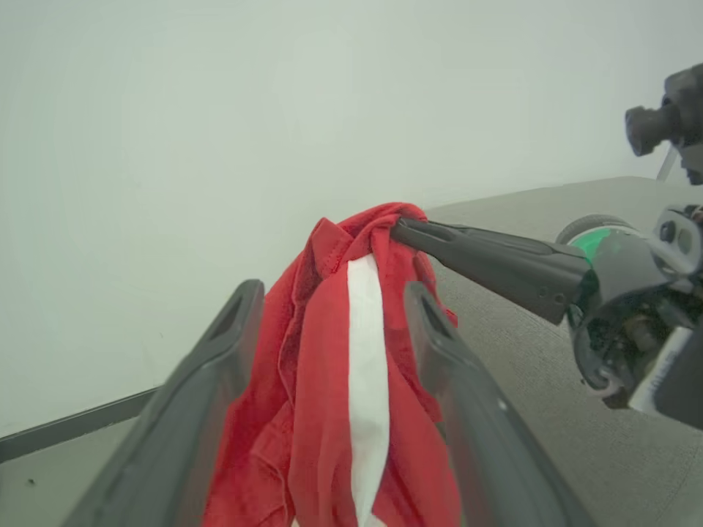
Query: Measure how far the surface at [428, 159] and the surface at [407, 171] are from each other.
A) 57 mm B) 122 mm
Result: A)
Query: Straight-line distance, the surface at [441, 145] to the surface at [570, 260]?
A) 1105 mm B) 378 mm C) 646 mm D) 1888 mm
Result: C)
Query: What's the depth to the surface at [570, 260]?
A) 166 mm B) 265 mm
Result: A)
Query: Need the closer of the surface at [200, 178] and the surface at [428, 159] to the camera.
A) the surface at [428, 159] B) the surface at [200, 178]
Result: B)
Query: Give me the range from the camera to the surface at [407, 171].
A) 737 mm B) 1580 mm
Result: A)
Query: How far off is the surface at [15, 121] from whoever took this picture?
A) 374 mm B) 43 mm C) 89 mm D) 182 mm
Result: A)
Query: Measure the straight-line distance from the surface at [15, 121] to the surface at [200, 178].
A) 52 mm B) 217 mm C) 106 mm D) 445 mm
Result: B)
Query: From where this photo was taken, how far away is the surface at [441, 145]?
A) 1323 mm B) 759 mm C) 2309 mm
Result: B)
